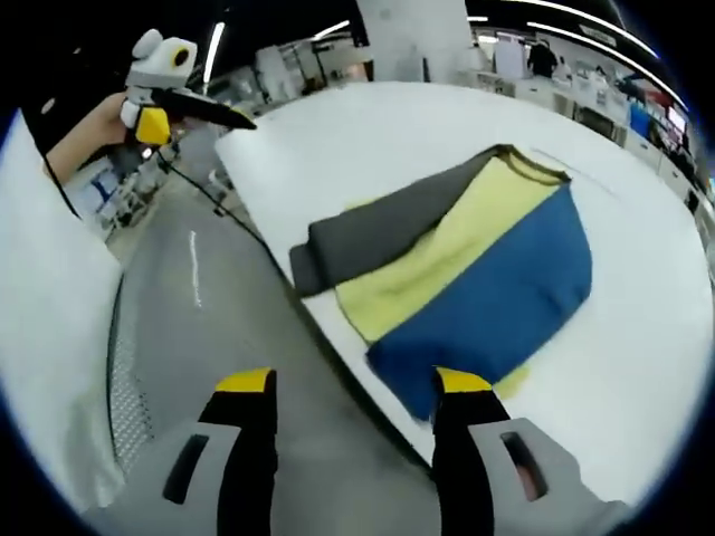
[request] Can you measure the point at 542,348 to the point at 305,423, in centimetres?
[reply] 22.4 cm.
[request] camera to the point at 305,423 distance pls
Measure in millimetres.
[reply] 170 mm.
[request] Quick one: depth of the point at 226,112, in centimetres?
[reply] 21.8 cm.
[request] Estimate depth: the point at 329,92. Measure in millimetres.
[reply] 1367 mm.
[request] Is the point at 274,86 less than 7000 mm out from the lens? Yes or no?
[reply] Yes.
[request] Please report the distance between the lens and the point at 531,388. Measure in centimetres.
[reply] 14.1 cm.
